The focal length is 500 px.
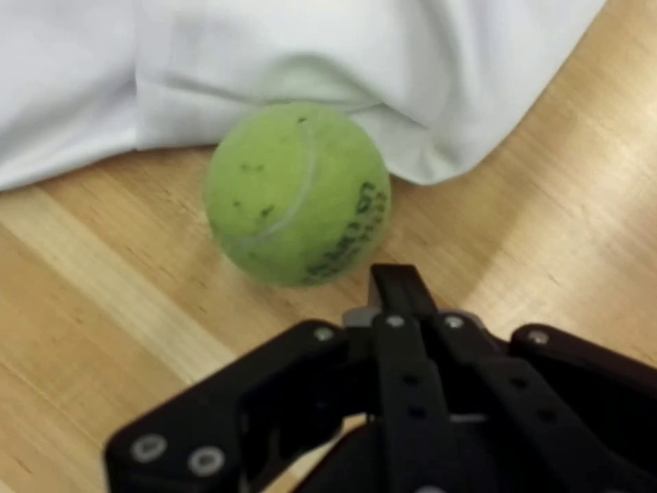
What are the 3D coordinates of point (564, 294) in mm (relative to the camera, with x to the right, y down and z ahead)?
(95, 19, 206)

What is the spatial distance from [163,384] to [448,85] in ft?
0.58

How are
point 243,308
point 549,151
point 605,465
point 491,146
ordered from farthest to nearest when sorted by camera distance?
point 243,308, point 549,151, point 491,146, point 605,465

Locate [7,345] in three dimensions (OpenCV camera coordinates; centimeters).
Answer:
(-15.4, 4.8, 23.5)

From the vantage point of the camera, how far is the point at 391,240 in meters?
0.21

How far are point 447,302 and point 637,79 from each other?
110mm

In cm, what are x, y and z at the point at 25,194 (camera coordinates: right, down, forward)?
(-13.8, -2.4, 22.4)

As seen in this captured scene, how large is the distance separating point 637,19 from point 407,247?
11.9cm

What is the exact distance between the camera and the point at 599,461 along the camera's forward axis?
7.5cm

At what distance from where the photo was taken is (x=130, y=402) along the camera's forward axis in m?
0.23

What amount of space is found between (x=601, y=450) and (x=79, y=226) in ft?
0.71

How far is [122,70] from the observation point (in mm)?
189

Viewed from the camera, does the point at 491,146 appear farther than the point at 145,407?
No

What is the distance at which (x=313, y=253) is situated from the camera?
15.2cm

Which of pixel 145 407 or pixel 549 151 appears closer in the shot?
pixel 549 151

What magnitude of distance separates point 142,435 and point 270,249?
0.07 m

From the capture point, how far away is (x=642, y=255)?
201mm

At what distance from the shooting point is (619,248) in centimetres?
20.2

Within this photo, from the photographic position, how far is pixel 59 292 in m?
0.23

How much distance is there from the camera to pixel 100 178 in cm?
21.9

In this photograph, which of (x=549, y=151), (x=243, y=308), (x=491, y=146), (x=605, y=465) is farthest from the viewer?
(x=243, y=308)

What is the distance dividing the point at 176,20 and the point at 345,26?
0.06m

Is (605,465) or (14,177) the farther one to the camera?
(14,177)
